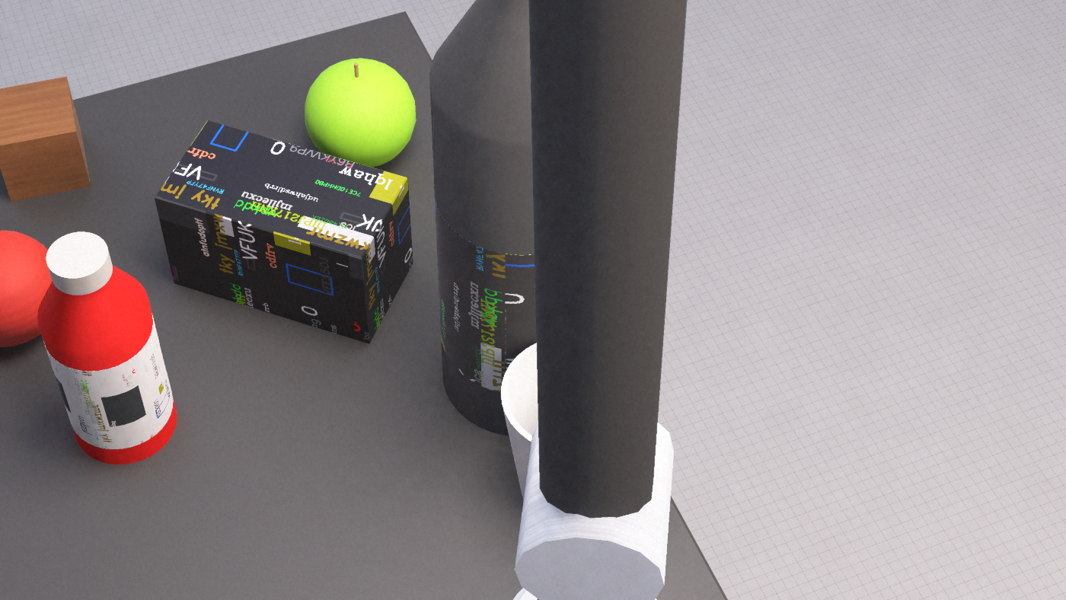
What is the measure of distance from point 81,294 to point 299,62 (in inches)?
13.31

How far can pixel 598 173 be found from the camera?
0.566 metres

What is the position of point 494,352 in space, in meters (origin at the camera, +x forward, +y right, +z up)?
(0.916, -0.020, -0.028)

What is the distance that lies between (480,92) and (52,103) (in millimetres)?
383

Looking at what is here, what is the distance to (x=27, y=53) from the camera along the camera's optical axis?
2047 mm

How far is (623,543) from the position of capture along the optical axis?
724 millimetres

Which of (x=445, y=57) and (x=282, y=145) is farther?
(x=282, y=145)

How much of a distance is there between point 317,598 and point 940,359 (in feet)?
3.372

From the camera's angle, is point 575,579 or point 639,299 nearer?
point 639,299

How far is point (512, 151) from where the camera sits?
0.795 m

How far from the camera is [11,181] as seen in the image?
1.063 m

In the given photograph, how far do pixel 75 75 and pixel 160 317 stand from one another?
1.085 meters

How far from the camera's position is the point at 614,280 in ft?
1.999

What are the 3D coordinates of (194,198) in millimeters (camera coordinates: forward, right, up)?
(977, -188, 56)

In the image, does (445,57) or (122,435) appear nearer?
(445,57)

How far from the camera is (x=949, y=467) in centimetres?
170.3

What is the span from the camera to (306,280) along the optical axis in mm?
985
